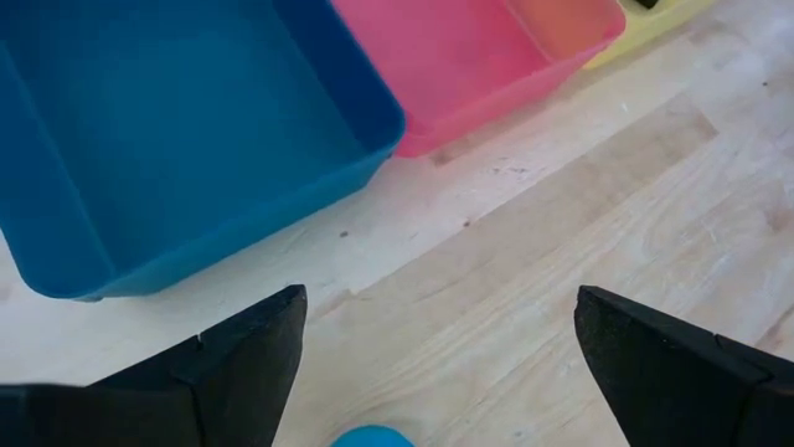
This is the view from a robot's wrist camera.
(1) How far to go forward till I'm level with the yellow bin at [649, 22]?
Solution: 29.5 centimetres.
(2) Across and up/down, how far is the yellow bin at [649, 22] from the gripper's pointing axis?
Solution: 20.8 centimetres right / 10.6 centimetres up.
